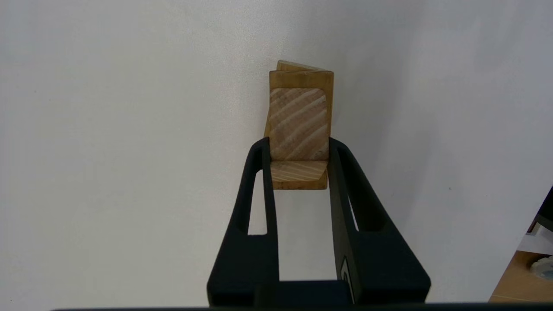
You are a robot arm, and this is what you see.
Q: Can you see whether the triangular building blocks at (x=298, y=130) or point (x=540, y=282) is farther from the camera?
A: That would be point (x=540, y=282).
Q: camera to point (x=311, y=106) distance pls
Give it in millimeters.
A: I'd say 115 millimeters.
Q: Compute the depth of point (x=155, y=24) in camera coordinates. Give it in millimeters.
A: That's 160 millimeters.
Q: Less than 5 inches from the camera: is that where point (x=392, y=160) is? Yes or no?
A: no
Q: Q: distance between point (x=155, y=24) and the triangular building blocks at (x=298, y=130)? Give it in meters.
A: They're about 0.112 meters apart.
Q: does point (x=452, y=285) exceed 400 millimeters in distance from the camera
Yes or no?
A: no
